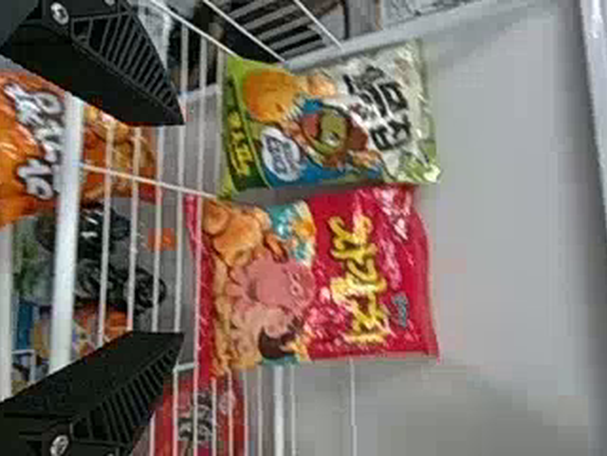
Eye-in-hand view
Is distance camera to the point at (116, 198) smaller than 97 centimeters? Yes
Point to an orange snack bag. (21, 151)
does the point at (461, 265) sit further than 70 centimeters away from the lens No
